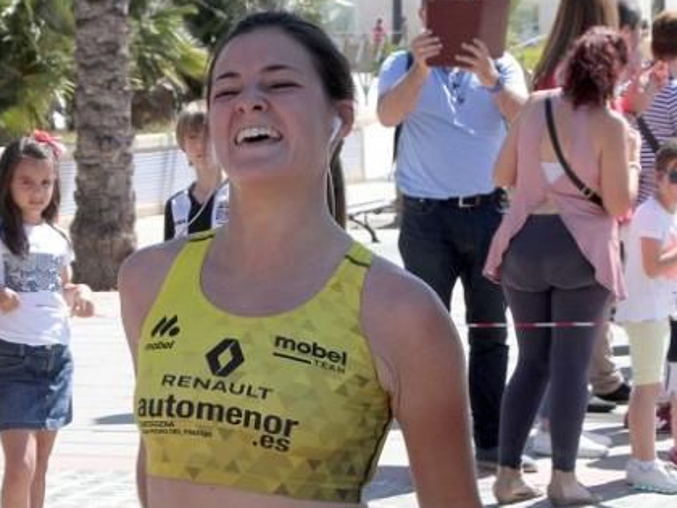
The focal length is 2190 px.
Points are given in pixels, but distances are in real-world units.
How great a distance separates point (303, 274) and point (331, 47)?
389 millimetres

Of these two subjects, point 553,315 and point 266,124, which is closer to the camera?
point 266,124

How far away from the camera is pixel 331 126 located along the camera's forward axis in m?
3.54

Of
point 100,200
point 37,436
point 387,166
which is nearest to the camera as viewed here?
point 37,436

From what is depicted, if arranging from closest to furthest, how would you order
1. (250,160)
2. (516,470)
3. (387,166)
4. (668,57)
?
(250,160) < (516,470) < (668,57) < (387,166)

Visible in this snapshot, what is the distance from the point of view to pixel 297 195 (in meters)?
3.45

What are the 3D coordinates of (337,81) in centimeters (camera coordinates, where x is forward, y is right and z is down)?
(354, 0, -28)

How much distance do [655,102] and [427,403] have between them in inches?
295

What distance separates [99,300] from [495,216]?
687 centimetres

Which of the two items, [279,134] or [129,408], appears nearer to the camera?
[279,134]

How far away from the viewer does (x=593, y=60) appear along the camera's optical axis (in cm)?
840

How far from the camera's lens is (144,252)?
3652 millimetres

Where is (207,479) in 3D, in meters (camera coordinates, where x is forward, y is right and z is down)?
(3.35, -0.20, 0.35)

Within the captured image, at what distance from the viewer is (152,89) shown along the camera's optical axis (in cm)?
2359

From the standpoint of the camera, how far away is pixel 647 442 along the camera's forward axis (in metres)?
8.94

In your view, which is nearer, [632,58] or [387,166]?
[632,58]

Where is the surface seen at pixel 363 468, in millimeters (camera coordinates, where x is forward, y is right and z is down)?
(3361, 38, 330)

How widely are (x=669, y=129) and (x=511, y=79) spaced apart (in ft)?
4.75

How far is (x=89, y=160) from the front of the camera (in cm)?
1628

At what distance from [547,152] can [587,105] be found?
241 millimetres

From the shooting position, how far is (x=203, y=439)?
11.0ft

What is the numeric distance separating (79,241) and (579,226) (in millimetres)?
8248

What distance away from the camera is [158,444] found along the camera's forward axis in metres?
3.40
